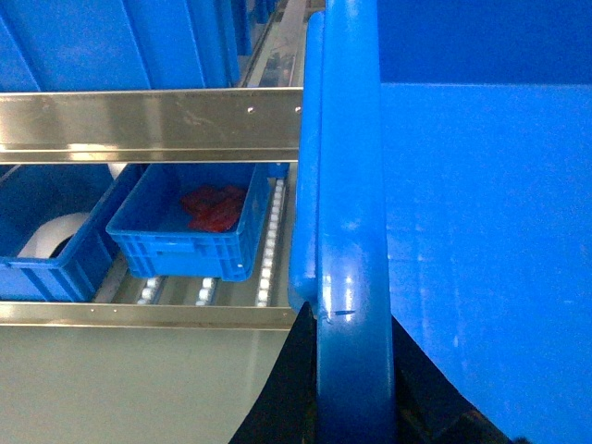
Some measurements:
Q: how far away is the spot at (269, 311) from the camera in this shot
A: The spot at (269, 311) sits about 34.2 inches away.
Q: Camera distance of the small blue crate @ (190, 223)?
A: About 43.1 inches.
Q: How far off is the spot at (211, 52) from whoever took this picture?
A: I'd estimate 16.7 inches.
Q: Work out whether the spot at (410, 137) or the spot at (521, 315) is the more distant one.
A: I'd go with the spot at (410, 137).
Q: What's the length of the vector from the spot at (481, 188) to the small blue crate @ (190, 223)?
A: 37.5 inches or so.
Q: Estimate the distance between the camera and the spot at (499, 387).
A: About 8.3 inches from the camera.
